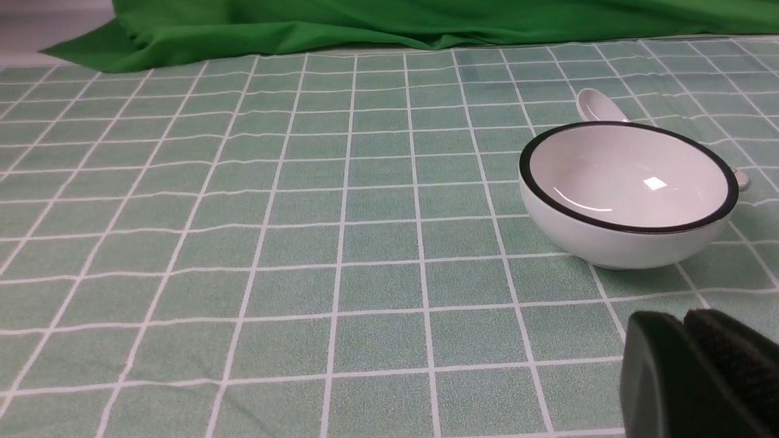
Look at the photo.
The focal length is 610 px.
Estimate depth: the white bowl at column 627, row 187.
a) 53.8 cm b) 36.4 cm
b) 36.4 cm
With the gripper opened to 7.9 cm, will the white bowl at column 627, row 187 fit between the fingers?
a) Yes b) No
b) No
